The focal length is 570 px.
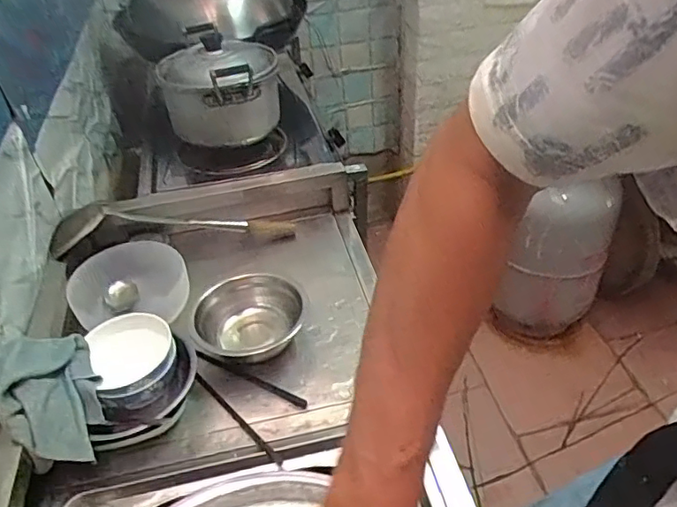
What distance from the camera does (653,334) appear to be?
5.658ft

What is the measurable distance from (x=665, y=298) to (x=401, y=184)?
0.927 metres

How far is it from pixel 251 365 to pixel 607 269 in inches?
47.25

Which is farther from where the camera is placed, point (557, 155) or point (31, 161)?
point (31, 161)

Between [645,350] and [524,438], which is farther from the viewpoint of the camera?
[645,350]

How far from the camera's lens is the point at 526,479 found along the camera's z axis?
1.404 meters

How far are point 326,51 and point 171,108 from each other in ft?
2.955

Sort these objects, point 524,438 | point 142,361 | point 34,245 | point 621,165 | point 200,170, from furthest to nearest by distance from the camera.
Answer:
point 524,438
point 200,170
point 34,245
point 142,361
point 621,165

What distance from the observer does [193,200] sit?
3.041 ft

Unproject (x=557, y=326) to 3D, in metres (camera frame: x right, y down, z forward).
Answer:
(0.646, 0.215, 1.694)

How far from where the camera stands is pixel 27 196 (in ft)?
2.609

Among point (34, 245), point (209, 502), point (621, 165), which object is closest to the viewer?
point (621, 165)

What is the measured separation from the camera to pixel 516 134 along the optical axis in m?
0.314

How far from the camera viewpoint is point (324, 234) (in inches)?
37.18

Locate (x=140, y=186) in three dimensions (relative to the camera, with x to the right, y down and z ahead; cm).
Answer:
(-43.2, -14.6, 125.4)

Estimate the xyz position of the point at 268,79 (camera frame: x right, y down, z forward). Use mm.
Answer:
(-130, -322, 1059)

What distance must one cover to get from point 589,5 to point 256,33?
3.416 ft

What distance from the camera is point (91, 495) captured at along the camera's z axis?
0.613m

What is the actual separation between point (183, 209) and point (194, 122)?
0.637ft

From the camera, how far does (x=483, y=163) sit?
344 mm

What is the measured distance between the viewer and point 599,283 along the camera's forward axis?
160.0 cm

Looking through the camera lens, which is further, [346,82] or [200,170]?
[346,82]

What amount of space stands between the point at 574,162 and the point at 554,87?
0.147 feet
